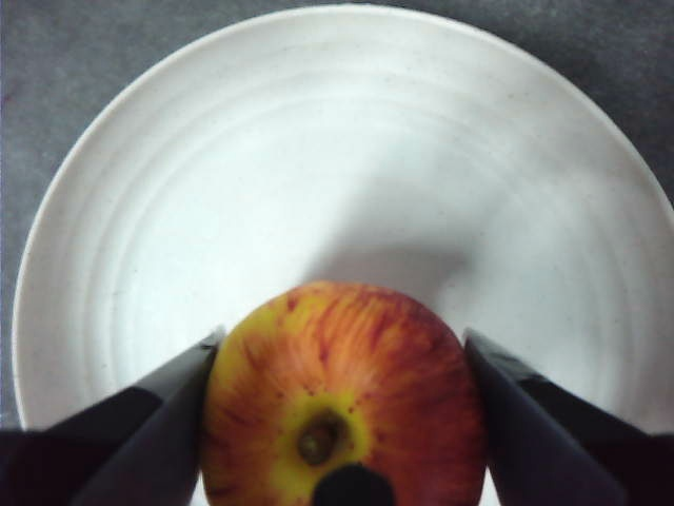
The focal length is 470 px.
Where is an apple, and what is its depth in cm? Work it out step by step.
Location: (338, 374)
Endpoints: (205, 393), (477, 393)
Size in the image = 477 - 205 = 272 px
Real size ~ 5.7 cm
Depth = focal length * real size / size in the image = 470 * 5.7 / 272 = 9.8 cm
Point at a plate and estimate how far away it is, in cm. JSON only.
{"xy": [387, 147], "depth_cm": 14.6}
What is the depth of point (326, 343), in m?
0.093
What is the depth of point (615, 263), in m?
0.133
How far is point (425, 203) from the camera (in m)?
0.150
